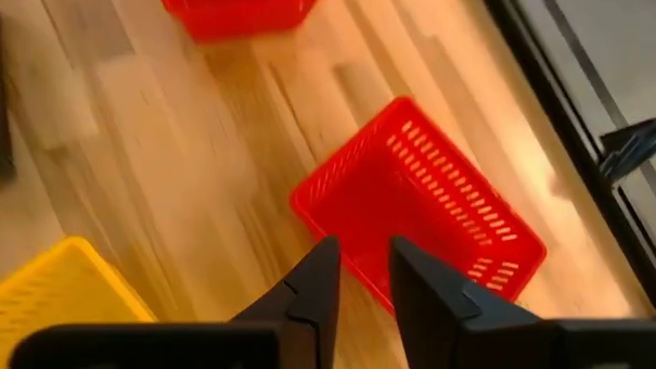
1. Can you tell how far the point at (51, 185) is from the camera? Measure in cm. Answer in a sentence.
The estimated depth of the point at (51, 185) from the camera is 23.4 cm.
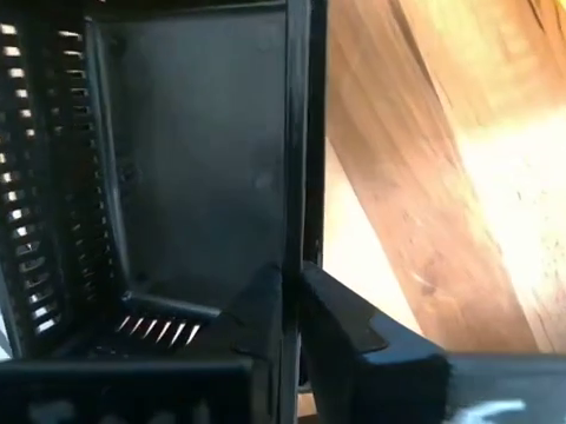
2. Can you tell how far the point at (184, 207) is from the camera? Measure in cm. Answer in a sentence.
The estimated depth of the point at (184, 207) from the camera is 15.9 cm.
